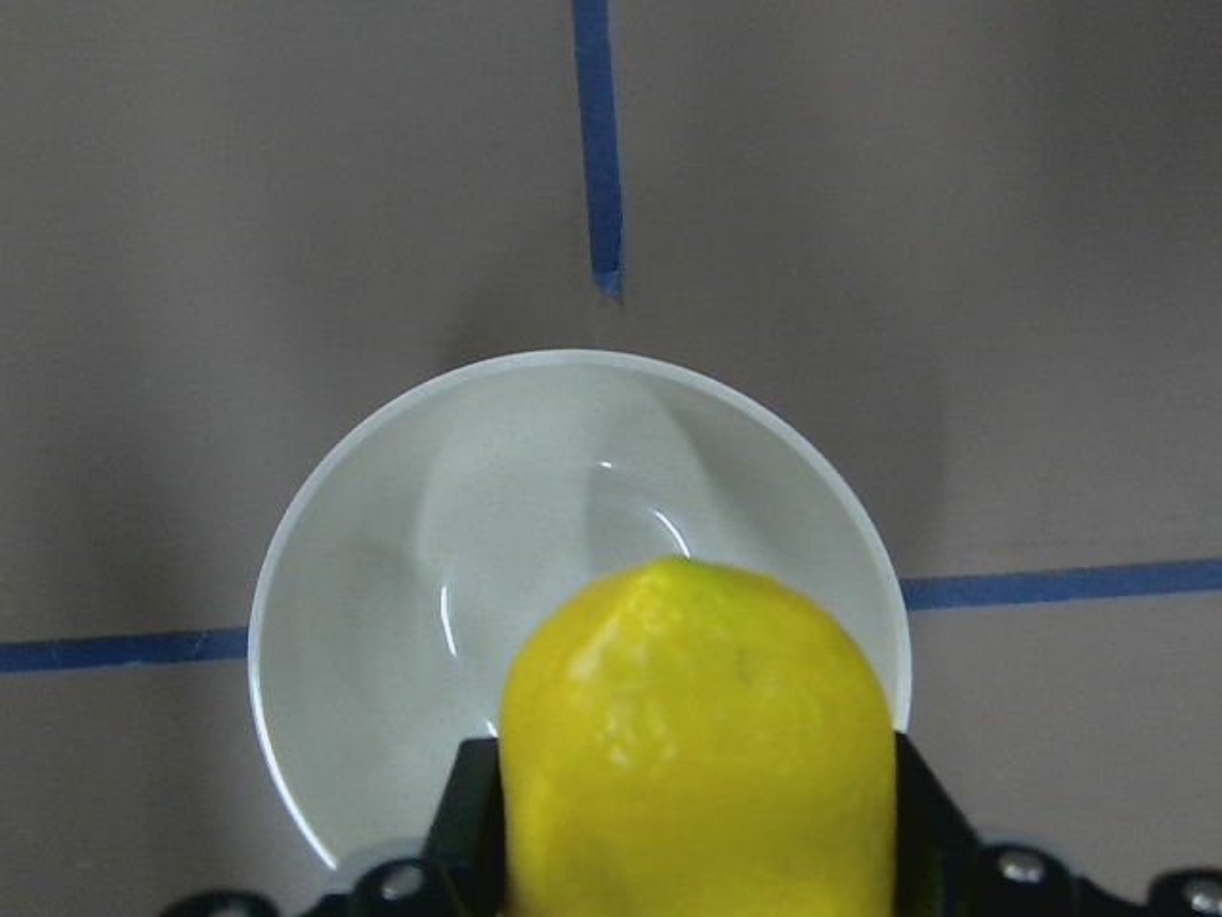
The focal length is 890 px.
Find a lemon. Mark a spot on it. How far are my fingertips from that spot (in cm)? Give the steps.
Where the fingertips would meet: pixel (680, 778), depth ≈ 16.0 cm
Lemon: pixel (697, 747), depth ≈ 12.5 cm
Ahead = object depth - fingertip depth = 12.5 - 16.0 = -3.5 cm
Right of the fingertips ≈ 0.0 cm
Down from the fingertips ≈ -1.7 cm
Total distance = √(ahead² + right² + down²) = √((-3.5)² + 0.0² + (-1.7)²) = 3.9 cm
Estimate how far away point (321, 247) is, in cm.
25.9
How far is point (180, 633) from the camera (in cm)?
28.1
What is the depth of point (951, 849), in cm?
11.6
